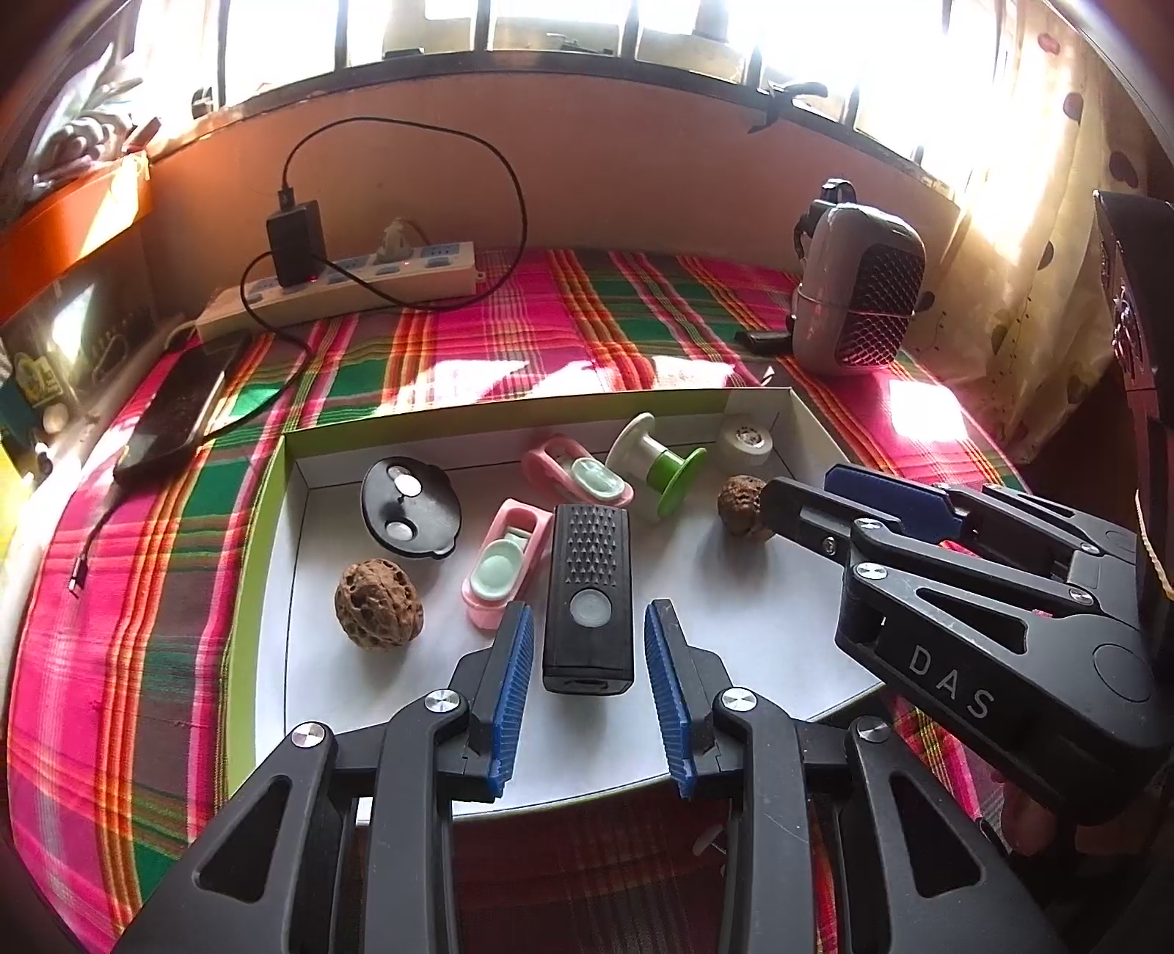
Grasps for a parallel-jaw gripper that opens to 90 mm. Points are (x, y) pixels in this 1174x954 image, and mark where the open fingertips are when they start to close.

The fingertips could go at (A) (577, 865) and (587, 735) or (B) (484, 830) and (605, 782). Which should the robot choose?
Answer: A

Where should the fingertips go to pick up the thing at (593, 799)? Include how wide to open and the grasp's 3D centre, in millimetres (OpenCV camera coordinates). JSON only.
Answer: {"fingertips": [[558, 766], [577, 844]], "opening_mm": 25, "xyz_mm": [-6, 88, 109]}

